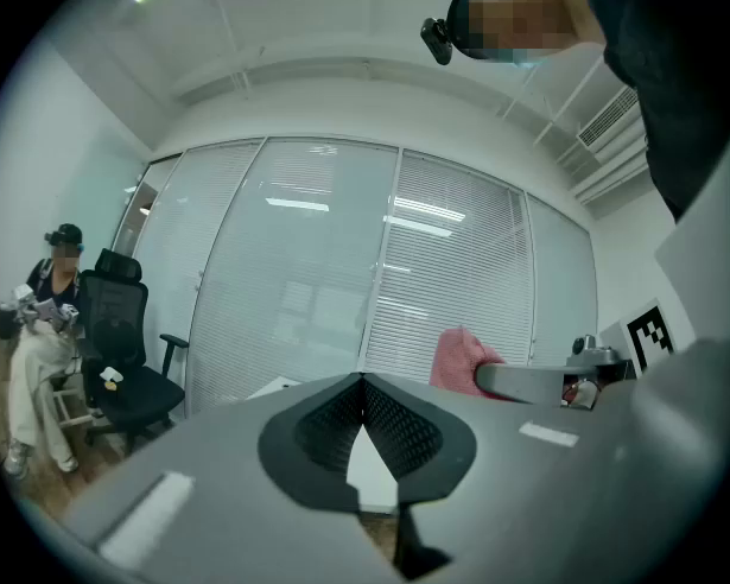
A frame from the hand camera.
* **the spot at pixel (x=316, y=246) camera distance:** 99.5 centimeters
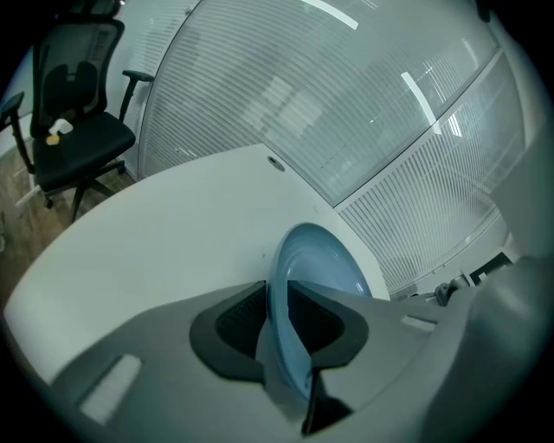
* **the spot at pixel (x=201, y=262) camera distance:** 10.2 centimeters
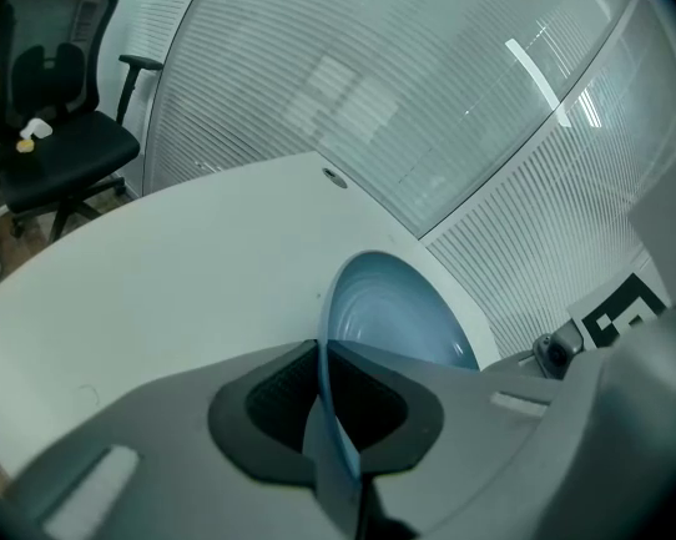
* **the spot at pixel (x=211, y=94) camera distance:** 37.7 centimeters
